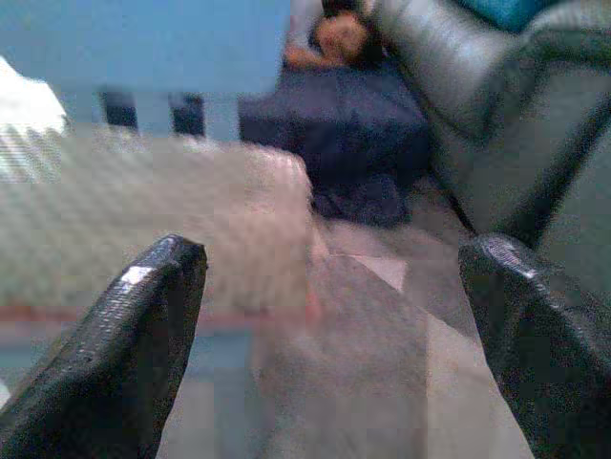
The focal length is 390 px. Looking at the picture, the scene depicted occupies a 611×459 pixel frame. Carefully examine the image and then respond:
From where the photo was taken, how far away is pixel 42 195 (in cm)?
39.3

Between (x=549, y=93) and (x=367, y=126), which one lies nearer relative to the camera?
(x=549, y=93)

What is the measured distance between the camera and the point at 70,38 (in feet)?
1.506

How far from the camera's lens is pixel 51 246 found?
1.167 ft

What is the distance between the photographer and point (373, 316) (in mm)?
840

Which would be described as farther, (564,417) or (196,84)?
(196,84)

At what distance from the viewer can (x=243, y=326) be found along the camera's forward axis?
389 mm

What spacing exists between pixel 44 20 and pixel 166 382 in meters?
0.537

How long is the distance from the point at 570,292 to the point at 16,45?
0.599 m

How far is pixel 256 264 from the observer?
36.2 centimetres

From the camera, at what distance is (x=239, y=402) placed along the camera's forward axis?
0.515 metres

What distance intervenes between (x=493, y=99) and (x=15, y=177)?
858 mm

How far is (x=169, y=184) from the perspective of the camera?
1.398 feet

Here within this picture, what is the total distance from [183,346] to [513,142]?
90.6 cm

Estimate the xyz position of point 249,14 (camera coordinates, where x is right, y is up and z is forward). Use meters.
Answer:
(-0.069, 0.254, 0.460)

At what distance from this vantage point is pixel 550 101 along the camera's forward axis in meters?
0.755

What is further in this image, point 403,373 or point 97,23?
point 403,373

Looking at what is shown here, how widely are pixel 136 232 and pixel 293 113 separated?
2.118 feet

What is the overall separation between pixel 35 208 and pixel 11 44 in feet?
0.753

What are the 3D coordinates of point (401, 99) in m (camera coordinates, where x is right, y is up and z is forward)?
(0.258, 0.347, 1.056)

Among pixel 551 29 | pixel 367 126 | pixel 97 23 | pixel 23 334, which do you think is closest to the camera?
pixel 23 334

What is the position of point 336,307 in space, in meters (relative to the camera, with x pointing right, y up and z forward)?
(0.064, -0.175, 0.843)

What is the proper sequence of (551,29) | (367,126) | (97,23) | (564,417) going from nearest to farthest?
(564,417)
(97,23)
(551,29)
(367,126)
